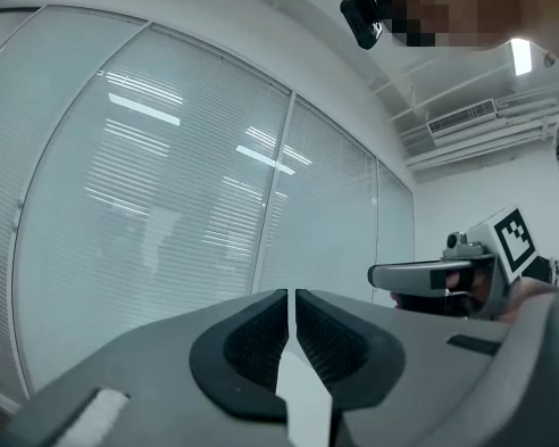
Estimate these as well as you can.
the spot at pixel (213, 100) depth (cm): 74
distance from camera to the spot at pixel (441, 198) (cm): 180
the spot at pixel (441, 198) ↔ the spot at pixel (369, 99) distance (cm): 166
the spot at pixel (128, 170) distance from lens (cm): 54
